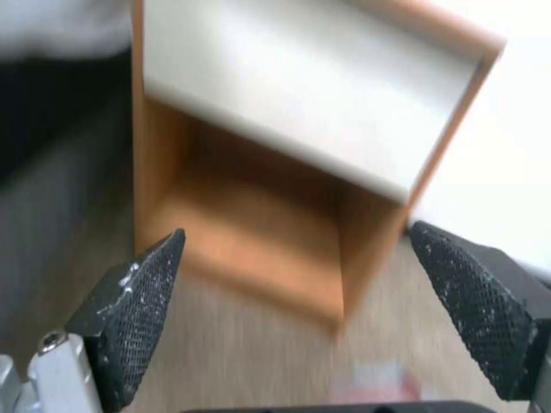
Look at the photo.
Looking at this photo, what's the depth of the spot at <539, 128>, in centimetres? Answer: Roughly 65.0 centimetres
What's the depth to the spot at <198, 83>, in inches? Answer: Roughly 13.6 inches
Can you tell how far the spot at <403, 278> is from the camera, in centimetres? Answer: Roughly 69.8 centimetres
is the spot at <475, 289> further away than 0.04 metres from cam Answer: Yes
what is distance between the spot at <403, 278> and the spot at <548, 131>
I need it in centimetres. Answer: Roughly 42.4 centimetres
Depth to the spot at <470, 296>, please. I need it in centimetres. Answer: Roughly 9.2 centimetres
